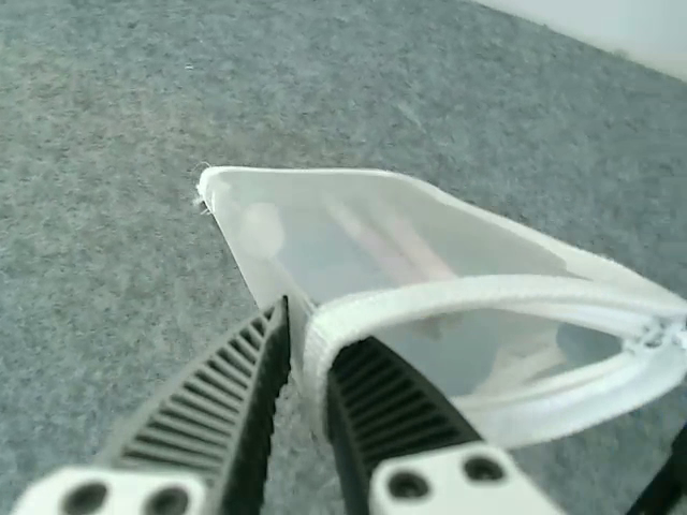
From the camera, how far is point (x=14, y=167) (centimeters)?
31.0 centimeters

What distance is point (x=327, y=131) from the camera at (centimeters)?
36.6 centimeters

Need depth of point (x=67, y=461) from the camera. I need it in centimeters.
25.1 centimeters

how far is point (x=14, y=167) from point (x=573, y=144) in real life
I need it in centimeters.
41.4 centimeters

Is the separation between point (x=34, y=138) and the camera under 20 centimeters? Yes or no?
No

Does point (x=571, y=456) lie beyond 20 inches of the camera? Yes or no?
No

